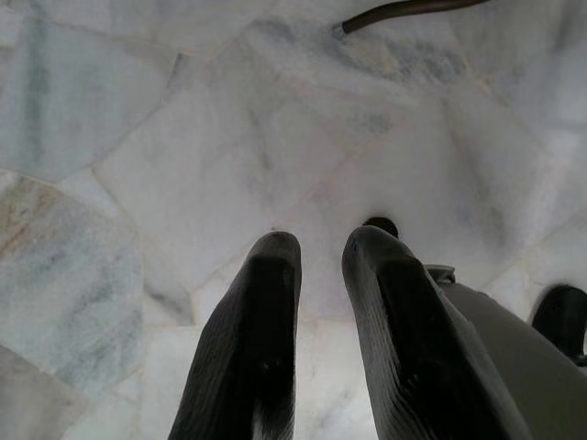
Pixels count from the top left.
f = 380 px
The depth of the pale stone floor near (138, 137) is 72 centimetres.
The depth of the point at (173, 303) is 71 centimetres.
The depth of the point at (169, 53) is 72 centimetres.
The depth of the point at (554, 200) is 64 centimetres.
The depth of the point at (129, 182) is 72 centimetres.
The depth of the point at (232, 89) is 70 centimetres.
